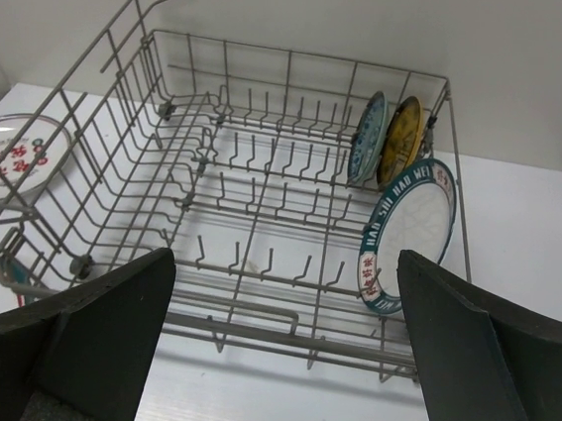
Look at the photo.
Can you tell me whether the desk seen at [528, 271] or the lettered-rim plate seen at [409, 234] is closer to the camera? lettered-rim plate
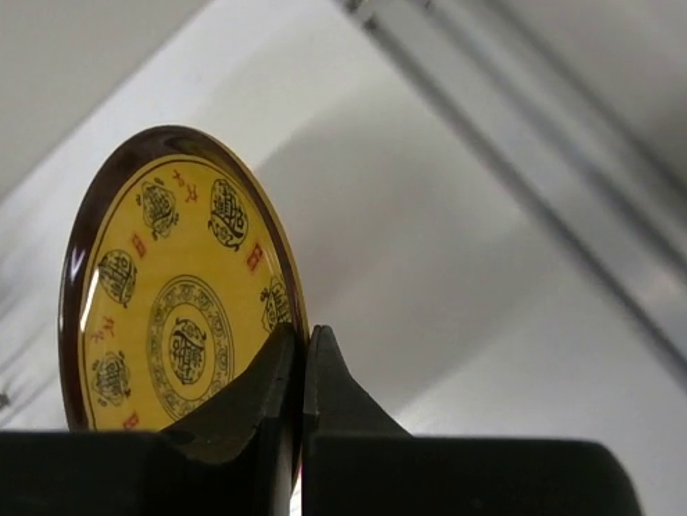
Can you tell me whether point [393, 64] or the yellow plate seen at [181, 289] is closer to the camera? yellow plate seen at [181, 289]
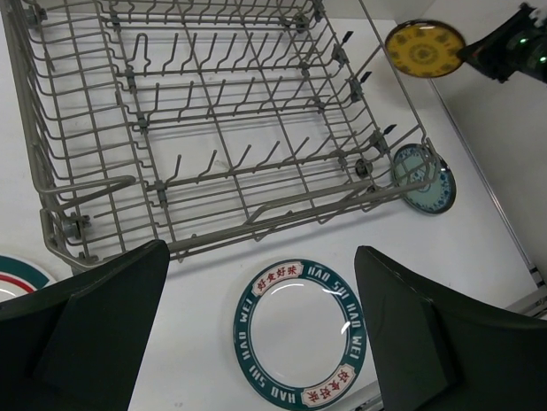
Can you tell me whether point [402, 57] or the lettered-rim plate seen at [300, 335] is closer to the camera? lettered-rim plate seen at [300, 335]
